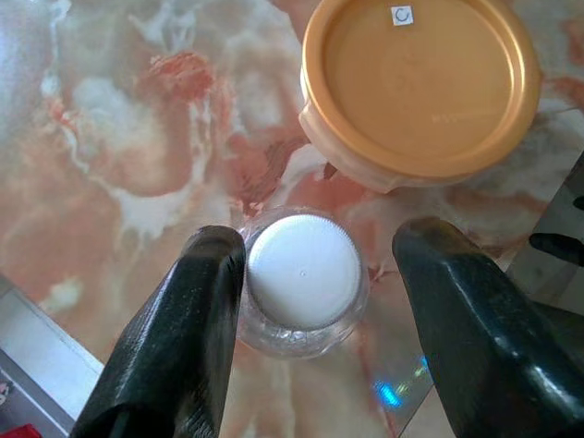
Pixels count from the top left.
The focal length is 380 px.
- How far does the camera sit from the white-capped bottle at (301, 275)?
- Maybe 3.5in.
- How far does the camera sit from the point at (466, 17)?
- Maybe 7.7in.
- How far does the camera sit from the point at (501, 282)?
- Maybe 2.5in.
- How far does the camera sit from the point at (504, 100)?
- Maybe 7.4in.
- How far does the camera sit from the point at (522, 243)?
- Maybe 8.9in.
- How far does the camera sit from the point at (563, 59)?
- Maybe 10.0in.
